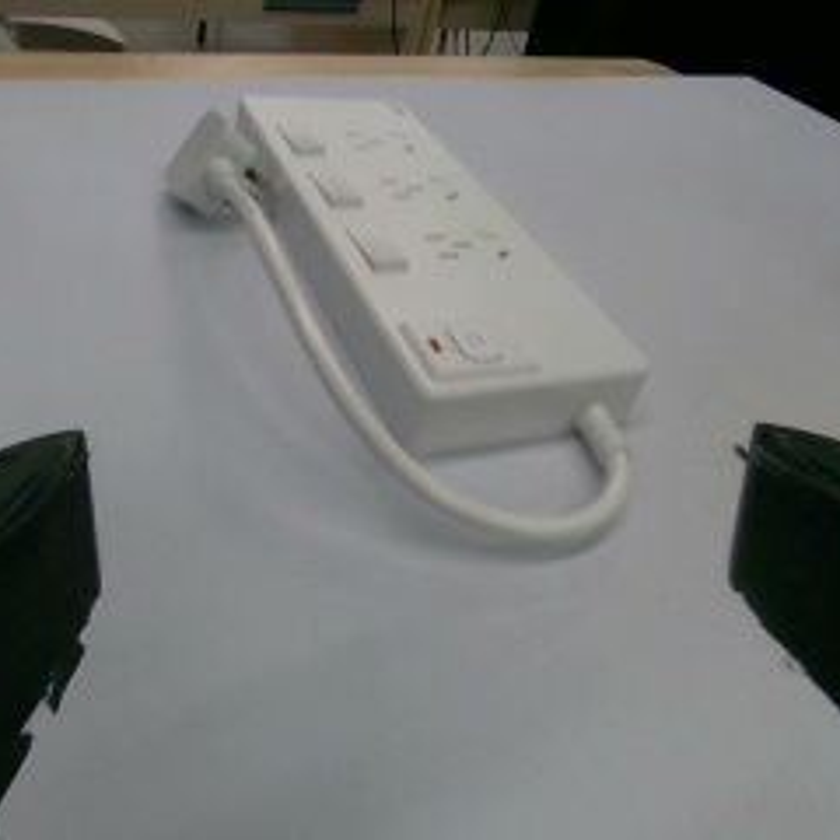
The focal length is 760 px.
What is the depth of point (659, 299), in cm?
33.0
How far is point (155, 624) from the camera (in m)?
0.177
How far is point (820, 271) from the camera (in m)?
0.381
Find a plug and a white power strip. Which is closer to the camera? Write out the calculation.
Plug: at (211, 148), depth ~ 29.0 cm
White power strip: at (484, 348), depth ~ 23.4 cm
Compare the depths: 23.4 < 29.0
Closer: white power strip
